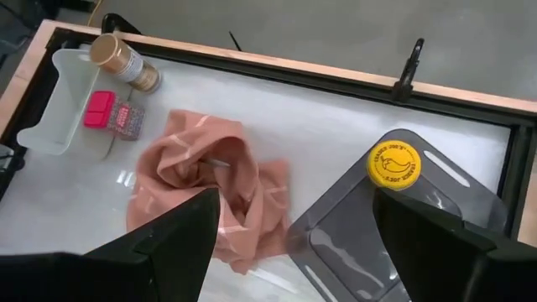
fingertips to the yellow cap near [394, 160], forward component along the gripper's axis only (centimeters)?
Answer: Approximately 15.2 centimeters
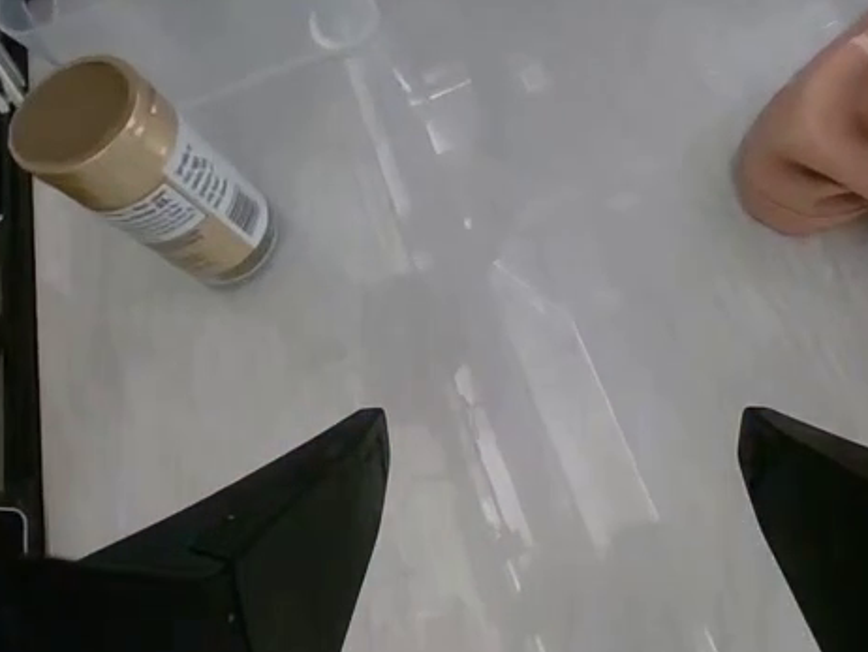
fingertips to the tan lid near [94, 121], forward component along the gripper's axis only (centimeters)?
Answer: Approximately 15.6 centimeters
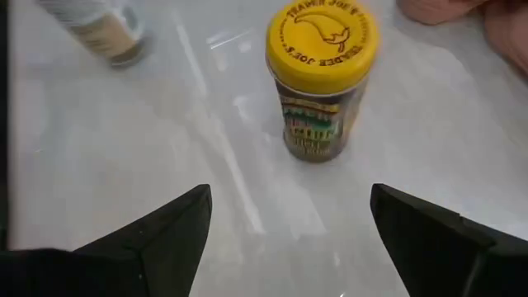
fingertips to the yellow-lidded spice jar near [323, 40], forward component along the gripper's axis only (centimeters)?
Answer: Approximately 2.3 centimeters
